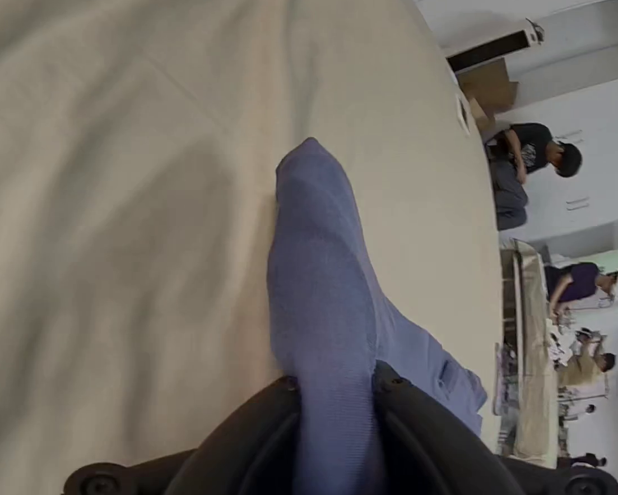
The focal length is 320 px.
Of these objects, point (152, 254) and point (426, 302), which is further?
point (426, 302)

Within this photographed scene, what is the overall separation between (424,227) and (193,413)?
336mm

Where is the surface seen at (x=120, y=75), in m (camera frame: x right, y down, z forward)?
(-0.094, -0.080, 0.123)

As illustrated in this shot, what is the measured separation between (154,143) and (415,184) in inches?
12.76

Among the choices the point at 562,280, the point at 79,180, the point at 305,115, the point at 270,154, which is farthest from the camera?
the point at 562,280

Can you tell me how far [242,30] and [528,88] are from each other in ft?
10.35

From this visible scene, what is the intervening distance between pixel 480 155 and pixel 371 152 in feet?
2.74

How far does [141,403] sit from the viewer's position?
0.11 metres

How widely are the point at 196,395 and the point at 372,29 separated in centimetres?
48.4

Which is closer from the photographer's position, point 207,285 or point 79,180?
point 79,180

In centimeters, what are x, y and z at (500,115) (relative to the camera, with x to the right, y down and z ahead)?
(165.9, -115.0, 227.8)

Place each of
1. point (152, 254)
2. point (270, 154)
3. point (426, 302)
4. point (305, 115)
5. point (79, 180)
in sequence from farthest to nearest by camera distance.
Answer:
point (426, 302), point (305, 115), point (270, 154), point (152, 254), point (79, 180)

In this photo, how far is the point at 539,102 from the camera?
2.02m

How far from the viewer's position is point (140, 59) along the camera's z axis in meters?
0.13

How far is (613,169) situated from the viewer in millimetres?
2120

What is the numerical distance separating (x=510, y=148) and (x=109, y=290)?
100.27 inches

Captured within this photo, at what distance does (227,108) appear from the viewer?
172mm

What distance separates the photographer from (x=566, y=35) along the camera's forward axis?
187.8 cm

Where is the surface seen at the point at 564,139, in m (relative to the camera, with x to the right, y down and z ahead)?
(2.326, -0.972, 2.162)

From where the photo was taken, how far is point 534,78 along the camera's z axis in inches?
86.89

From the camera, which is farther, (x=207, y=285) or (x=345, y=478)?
(x=207, y=285)

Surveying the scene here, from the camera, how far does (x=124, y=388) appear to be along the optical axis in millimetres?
108

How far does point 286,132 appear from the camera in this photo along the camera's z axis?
0.689 ft
